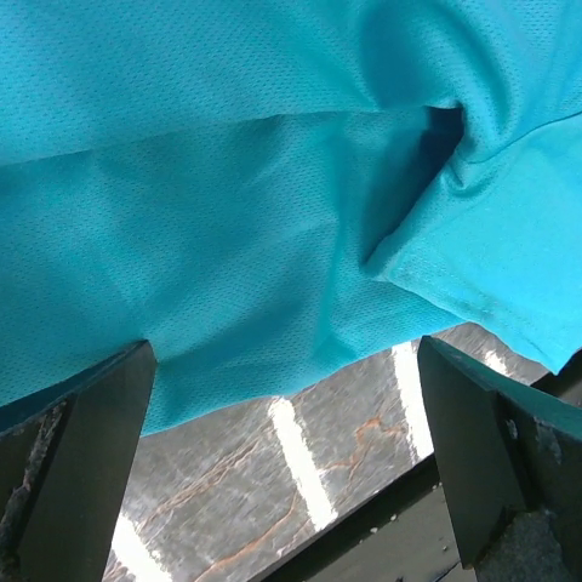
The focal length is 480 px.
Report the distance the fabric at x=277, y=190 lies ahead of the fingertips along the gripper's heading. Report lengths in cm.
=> That'd be 3.7 centimeters.
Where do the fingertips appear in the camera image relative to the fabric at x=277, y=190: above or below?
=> The fingertips appear below the fabric at x=277, y=190 in the camera image.
